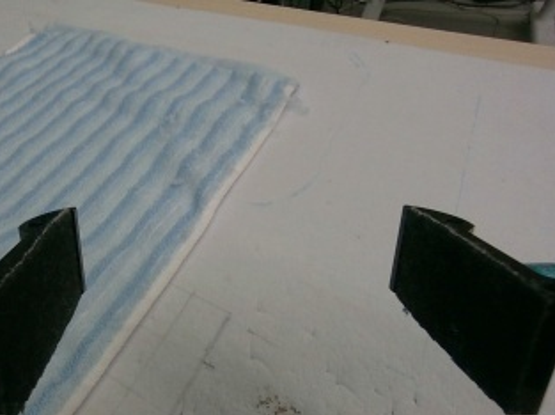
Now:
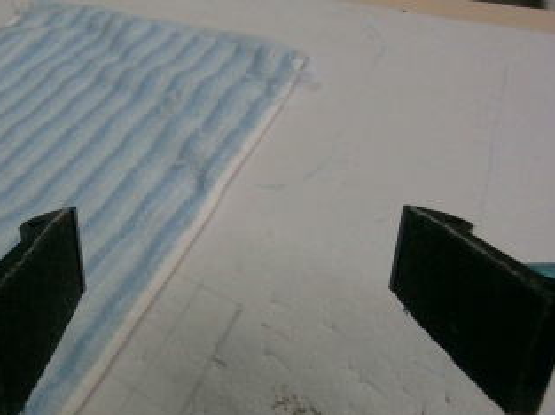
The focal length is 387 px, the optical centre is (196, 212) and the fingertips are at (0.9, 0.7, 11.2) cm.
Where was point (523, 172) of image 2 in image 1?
[492, 194]
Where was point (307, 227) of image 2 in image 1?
[293, 242]
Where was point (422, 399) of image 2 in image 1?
[393, 400]
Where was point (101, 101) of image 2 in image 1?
[105, 123]
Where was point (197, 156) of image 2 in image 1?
[193, 176]
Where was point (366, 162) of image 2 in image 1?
[348, 182]
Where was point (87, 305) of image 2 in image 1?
[89, 312]
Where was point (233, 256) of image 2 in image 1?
[223, 268]
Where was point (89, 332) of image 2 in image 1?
[90, 336]
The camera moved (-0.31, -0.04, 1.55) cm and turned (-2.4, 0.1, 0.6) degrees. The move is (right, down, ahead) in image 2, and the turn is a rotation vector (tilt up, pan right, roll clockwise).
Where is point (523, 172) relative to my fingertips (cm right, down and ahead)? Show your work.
In image 1: (492, 194)
Lens distortion: small
With the camera's turn undone = (492, 194) rotated by (2.4, -0.1, -0.6) degrees = (492, 175)
Disparity in x = 492 − 523 = -31 px
Pixels from centre = 492 − 196 = 296 px
Depth = (focal length × move right − pixels from centre × move ahead) / disparity = (387 × (-0.31) − 296 × 1.55) / (-31) = (-119.97 − 458.8) / (-31) = -578.77 / (-31) = 18.7 cm
Right of the camera ≈ 16.0 cm
Down from the camera ≈ -1.9 cm
From the fingertips = (right, down, depth) − fingertips = (16.0, -1.9, 18.7) − (0.9, 0.7, 11.2) = (15.1, -2.6, 7.5) cm
If I closed now, would that point be between the fingertips? no
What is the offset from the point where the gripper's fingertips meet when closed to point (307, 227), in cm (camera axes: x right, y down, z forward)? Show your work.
In image 1: (293, 242)
Lens distortion: small
With the camera's turn undone = (293, 242) rotated by (2.4, -0.1, -0.6) degrees = (292, 225)
Disparity in x = 292 − 307 = -15 px
Pixels from centre = 292 − 196 = 96 px
Depth = (focal length × move right − pixels from centre × move ahead) / disparity = (387 × (-0.31) − 96 × 1.55) / (-15) = (-119.97 − 148.8) / (-15) = -268.77 / (-15) = 17.9 cm
Right of the camera = (x − centre x) × depth / focal length = (307 − 196) × 17.9 / 387 = 5.1 cm
Down from the camera = (y − centre y) × depth / focal length = (227 − 212) × 17.9 / 387 = 0.7 cm
From the fingertips = (right, down, depth) − fingertips = (5.1, 0.7, 17.9) − (0.9, 0.7, 11.2) = (4.2, 0.0, 6.7) cm
If I closed now, would that point be between the fingertips? no
